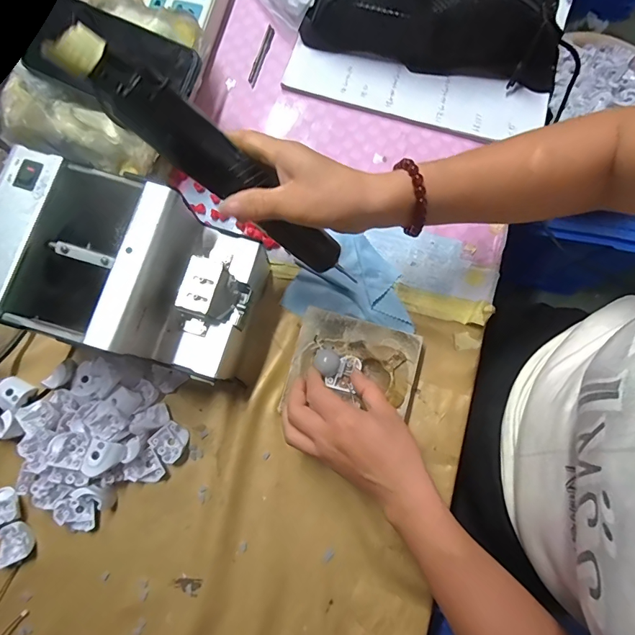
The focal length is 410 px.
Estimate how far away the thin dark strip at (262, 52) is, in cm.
46.5
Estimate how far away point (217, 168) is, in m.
0.29
